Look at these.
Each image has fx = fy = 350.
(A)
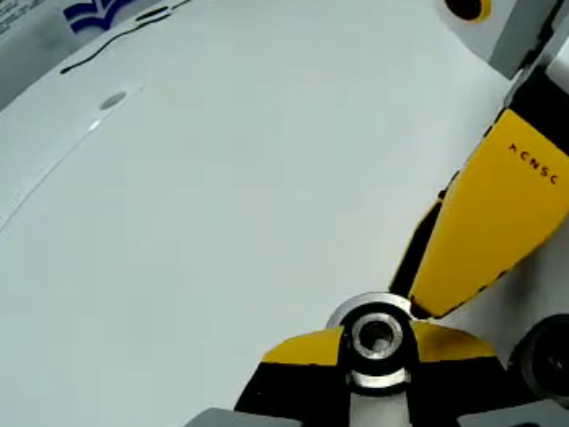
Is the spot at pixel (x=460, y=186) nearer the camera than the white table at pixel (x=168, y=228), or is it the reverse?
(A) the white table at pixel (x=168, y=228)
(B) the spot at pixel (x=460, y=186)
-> B
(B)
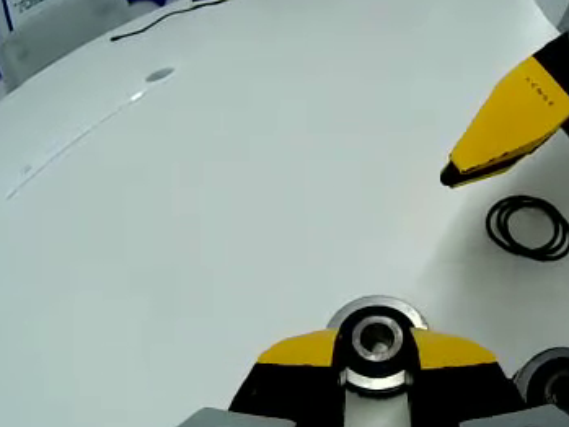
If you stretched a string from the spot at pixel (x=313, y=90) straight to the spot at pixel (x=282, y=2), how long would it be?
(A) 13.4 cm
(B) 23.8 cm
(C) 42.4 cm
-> C
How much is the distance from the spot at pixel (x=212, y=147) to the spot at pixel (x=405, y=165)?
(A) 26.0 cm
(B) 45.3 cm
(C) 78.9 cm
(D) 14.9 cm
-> D
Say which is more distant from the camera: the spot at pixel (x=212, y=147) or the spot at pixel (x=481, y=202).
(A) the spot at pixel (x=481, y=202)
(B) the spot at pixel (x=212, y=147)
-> B
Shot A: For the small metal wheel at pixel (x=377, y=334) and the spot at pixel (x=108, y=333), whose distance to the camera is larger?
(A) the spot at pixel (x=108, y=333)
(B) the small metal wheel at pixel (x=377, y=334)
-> A
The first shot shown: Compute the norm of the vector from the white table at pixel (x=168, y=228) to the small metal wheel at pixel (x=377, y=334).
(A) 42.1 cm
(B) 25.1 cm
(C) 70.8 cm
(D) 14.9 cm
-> D
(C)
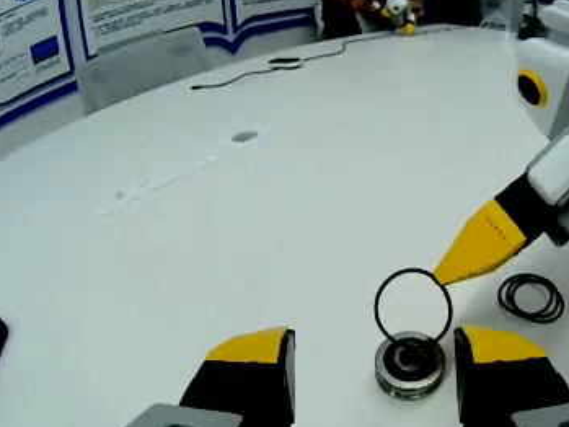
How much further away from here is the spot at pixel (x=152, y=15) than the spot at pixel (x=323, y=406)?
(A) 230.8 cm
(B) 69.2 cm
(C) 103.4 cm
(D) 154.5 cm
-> D
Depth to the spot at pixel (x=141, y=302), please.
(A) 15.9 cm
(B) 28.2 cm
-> B
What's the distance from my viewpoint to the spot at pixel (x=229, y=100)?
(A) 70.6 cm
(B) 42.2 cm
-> A
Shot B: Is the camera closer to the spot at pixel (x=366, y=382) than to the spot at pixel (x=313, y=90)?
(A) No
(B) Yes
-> B
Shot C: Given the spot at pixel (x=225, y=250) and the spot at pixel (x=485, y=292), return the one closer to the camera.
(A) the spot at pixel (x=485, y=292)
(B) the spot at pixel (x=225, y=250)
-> A
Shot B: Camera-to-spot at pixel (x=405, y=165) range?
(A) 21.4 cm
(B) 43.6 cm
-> A
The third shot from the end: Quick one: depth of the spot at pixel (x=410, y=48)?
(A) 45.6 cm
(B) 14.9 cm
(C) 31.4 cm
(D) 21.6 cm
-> C
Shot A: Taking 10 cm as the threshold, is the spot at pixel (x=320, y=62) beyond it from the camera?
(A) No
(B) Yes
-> B
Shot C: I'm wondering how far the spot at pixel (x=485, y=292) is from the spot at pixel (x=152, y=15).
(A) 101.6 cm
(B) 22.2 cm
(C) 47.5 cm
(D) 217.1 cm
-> D
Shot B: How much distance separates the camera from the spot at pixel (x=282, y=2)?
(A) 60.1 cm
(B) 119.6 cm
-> A
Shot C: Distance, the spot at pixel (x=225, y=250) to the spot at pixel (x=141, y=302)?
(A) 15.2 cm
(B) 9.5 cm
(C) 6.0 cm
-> B
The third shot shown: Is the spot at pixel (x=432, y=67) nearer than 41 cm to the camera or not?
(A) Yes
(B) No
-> B
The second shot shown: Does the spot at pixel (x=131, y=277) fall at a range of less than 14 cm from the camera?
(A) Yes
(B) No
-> B
